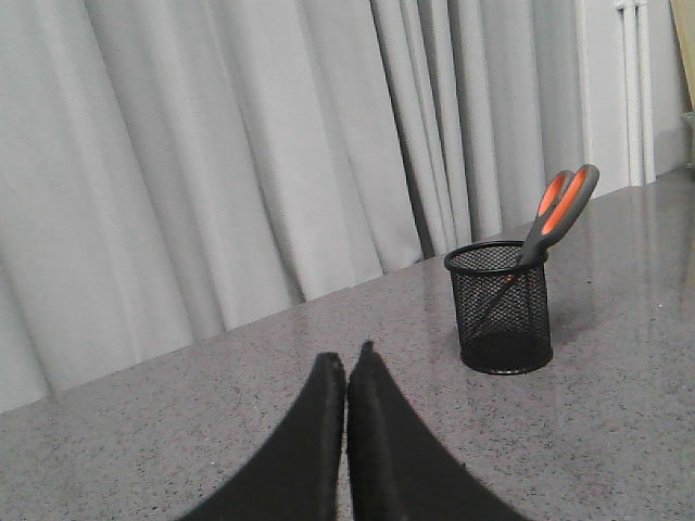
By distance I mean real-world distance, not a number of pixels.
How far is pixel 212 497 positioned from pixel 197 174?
58.5cm

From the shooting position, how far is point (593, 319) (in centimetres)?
53.8

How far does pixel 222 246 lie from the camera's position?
2.118ft

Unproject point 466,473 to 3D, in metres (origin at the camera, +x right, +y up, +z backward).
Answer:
(0.016, -0.032, -0.072)

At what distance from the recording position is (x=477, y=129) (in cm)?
85.8

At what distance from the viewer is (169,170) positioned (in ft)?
2.05

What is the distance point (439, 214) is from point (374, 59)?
25.3 cm

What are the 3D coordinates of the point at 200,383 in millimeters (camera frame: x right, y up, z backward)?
(-148, -145, -539)

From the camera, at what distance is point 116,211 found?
1.858ft

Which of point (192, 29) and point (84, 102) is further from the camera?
point (192, 29)

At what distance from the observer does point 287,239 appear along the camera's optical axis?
71.3 centimetres

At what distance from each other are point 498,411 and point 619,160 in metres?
0.78

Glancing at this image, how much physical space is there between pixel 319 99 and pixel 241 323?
304 mm

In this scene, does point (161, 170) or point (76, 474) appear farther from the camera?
point (161, 170)

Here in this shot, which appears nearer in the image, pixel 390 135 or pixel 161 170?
pixel 161 170

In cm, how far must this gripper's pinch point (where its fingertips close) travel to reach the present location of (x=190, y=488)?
32.6

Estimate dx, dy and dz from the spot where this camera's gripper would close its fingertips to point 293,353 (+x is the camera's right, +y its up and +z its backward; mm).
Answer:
(-58, -89, -456)

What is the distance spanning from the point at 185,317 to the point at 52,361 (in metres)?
0.14

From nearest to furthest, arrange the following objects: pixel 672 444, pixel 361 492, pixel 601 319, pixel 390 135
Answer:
pixel 361 492 < pixel 672 444 < pixel 601 319 < pixel 390 135

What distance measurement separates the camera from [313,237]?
0.72 meters

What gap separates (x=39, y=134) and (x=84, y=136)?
5.4 centimetres

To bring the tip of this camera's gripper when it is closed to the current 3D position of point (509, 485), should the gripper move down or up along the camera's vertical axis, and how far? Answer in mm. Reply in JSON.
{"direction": "down", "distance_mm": 121}

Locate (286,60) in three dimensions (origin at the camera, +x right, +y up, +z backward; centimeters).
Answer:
(-7.7, 22.2, -66.7)

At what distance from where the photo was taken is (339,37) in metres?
0.73

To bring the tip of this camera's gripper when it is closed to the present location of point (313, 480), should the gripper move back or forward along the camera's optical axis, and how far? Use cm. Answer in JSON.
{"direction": "back", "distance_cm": 4.8}

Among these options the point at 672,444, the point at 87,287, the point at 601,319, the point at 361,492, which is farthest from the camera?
the point at 87,287

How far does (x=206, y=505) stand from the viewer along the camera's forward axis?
0.205 feet
